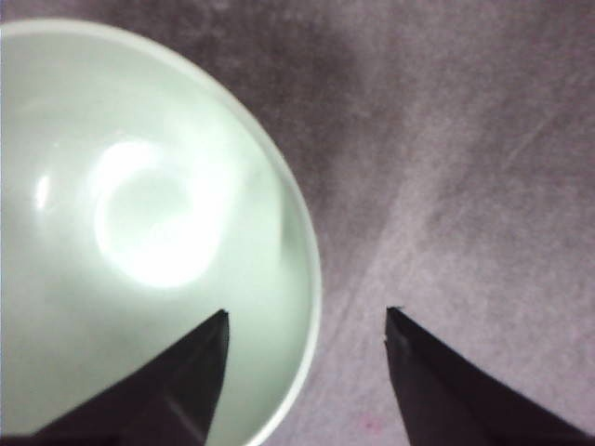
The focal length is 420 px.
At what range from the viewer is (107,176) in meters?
0.166

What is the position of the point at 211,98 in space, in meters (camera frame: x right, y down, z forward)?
(-0.026, -0.034, 0.116)

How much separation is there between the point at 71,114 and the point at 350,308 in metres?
0.123

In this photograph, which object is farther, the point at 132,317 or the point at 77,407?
the point at 132,317

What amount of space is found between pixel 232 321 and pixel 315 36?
0.109m

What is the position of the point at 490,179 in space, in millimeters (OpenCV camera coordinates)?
(66, -15, 151)

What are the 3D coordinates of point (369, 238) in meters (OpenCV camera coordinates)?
(0.025, 0.006, 0.161)

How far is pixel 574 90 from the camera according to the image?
0.142 meters

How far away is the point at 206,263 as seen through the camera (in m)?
0.170

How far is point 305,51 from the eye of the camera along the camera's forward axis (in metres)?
0.148

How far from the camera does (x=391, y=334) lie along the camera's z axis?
0.113 meters

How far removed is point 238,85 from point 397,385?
112 millimetres

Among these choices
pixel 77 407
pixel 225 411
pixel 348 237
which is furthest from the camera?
pixel 348 237

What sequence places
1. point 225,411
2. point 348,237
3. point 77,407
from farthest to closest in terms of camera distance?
point 348,237, point 225,411, point 77,407

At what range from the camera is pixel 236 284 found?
0.543 ft

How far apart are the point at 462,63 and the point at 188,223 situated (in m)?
0.116

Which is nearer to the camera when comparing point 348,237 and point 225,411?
point 225,411

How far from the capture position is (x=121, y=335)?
0.177 metres

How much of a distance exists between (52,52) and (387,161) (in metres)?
0.108

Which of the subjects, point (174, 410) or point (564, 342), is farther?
point (564, 342)

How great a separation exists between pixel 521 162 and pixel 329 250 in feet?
0.247

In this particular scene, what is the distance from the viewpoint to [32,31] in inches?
4.02

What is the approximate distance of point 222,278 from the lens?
0.170 metres
